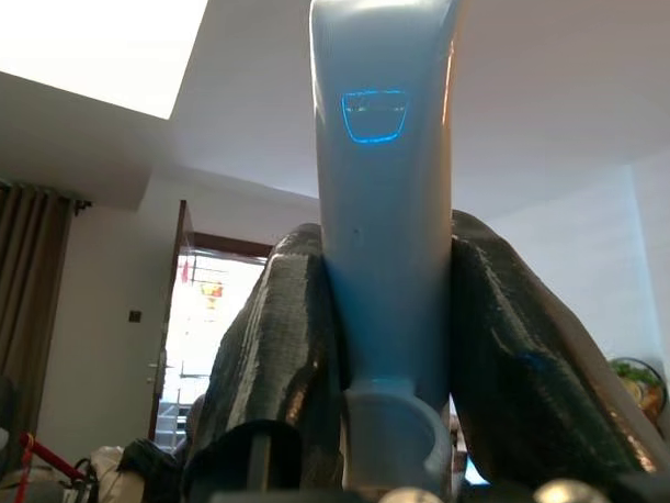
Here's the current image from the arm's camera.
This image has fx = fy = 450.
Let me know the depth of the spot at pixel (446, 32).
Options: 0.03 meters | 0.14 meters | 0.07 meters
0.07 meters
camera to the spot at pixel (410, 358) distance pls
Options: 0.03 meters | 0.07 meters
0.07 meters
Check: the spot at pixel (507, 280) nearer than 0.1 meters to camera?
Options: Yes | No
Yes
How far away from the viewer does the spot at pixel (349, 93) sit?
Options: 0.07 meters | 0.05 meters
0.07 meters
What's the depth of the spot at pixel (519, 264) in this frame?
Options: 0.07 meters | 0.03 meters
0.07 meters
